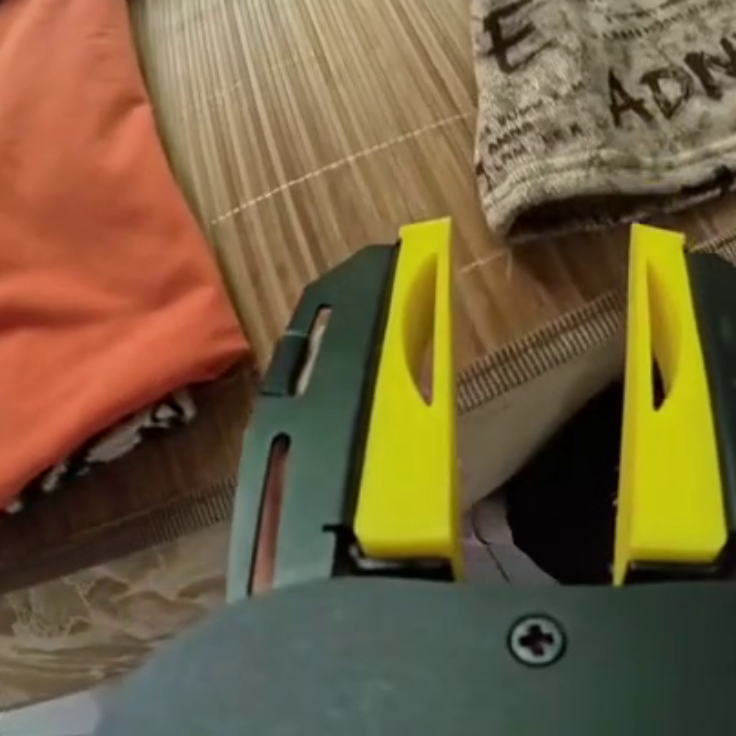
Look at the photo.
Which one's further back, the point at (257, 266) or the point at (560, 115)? The point at (257, 266)
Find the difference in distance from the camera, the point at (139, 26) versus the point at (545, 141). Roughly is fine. 102 millimetres
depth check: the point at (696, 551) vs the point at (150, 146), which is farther The point at (150, 146)
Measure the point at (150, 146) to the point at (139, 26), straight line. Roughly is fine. 132 millimetres
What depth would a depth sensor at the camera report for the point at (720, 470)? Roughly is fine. 63 millimetres
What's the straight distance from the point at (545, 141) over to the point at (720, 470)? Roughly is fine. 169 millimetres
